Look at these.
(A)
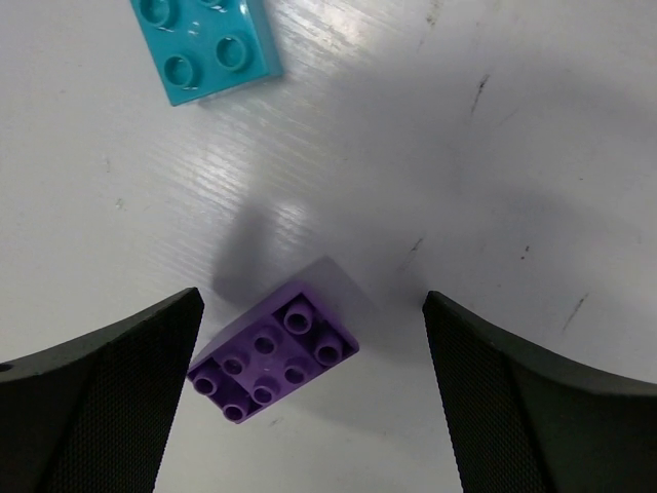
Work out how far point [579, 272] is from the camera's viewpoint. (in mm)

roughly 137 mm

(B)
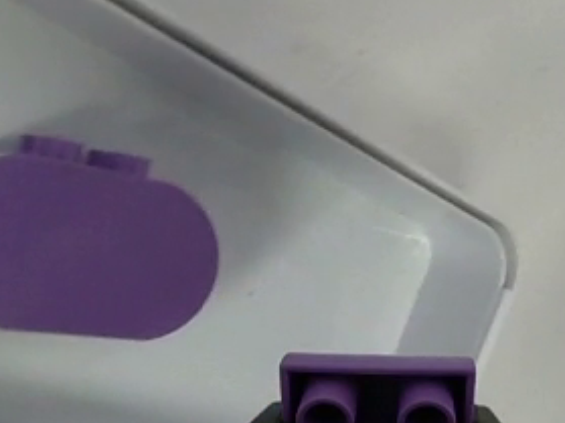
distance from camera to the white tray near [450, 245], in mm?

roughly 263 mm

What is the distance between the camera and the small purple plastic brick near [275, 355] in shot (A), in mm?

roughly 145 mm

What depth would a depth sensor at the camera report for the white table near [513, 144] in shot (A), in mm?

roughly 124 mm

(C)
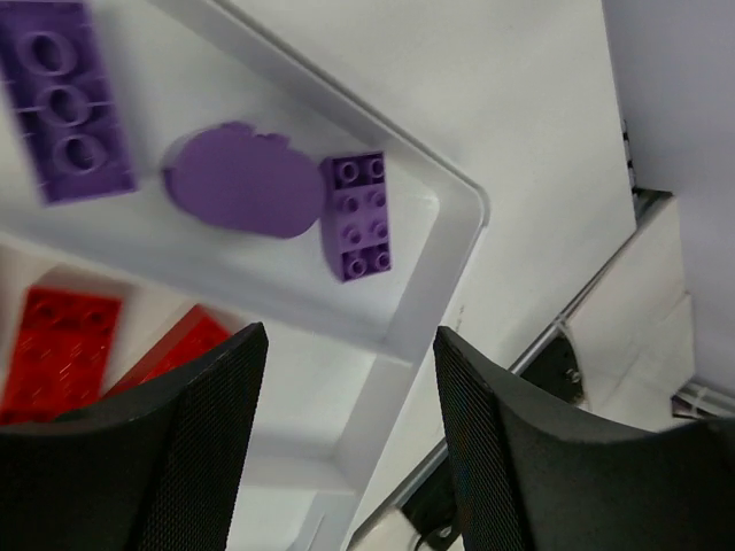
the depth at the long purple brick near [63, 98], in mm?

roughly 146 mm

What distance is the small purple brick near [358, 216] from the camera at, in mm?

roughly 218 mm

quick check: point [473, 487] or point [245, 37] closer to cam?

point [473, 487]

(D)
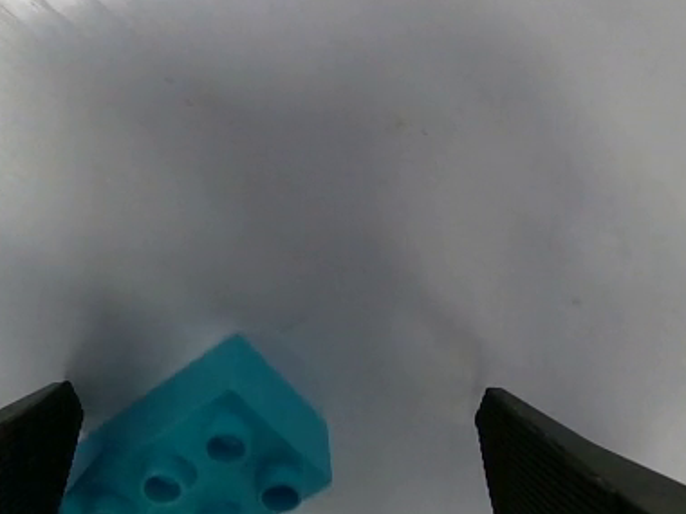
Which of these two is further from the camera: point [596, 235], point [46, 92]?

point [596, 235]

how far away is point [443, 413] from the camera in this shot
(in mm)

roughly 153 mm

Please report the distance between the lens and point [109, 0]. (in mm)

roughly 111 mm

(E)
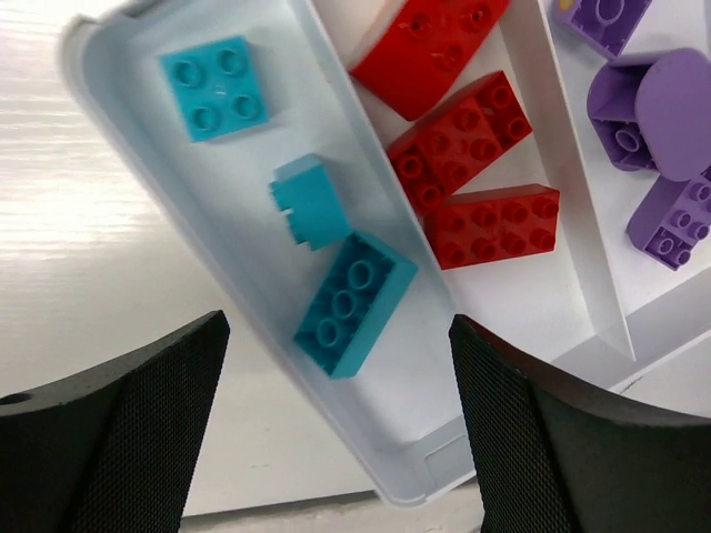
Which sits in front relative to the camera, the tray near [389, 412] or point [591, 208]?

point [591, 208]

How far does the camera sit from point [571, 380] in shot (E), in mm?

roughly 91 mm

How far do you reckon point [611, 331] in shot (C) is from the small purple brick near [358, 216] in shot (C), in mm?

roughly 325 mm

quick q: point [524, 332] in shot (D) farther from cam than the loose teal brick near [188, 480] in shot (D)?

yes

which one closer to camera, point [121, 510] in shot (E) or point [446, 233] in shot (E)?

point [121, 510] in shot (E)

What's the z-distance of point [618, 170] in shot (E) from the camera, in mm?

roughly 229 mm

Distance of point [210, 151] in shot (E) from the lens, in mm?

roughly 181 mm

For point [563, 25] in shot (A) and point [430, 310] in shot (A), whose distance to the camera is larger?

point [430, 310] in shot (A)

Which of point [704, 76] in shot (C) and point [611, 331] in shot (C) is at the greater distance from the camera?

point [611, 331] in shot (C)

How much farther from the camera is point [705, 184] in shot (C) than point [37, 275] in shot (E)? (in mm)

222 mm

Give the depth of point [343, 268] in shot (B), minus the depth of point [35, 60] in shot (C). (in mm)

112 mm

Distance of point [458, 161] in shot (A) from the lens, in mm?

roughly 128 mm

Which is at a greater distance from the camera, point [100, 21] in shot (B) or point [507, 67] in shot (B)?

point [507, 67] in shot (B)

